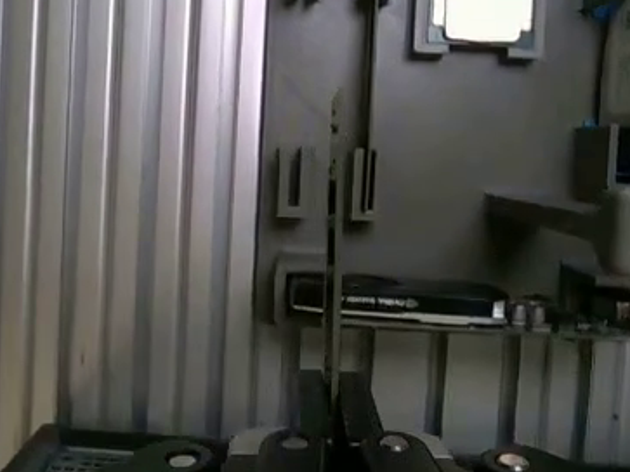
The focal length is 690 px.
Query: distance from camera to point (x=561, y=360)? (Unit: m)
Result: Estimated at 0.380 m.
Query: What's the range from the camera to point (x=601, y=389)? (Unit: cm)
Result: About 38.3 cm from the camera.
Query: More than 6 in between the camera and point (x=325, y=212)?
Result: Yes
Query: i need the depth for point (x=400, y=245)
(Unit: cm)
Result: Looks like 35.9 cm.
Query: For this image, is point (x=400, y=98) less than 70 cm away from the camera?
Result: Yes
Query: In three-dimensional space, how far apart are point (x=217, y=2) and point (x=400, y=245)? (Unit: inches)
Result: About 6.2 in apart.
